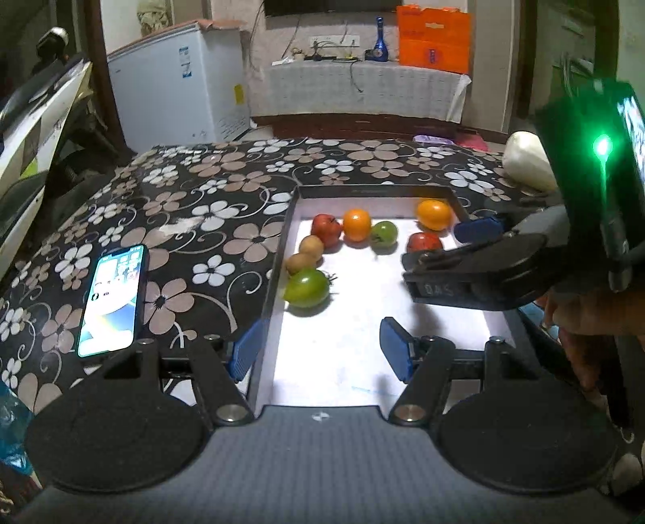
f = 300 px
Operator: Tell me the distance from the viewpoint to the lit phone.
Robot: 24.3 centimetres
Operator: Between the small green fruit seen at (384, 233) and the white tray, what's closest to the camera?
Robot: the white tray
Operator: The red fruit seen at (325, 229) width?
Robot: 3.3 centimetres
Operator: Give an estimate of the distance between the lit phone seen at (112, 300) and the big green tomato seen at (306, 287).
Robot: 19.7 centimetres
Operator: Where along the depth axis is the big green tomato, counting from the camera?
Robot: 23.1 centimetres
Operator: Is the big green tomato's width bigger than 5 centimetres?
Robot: no
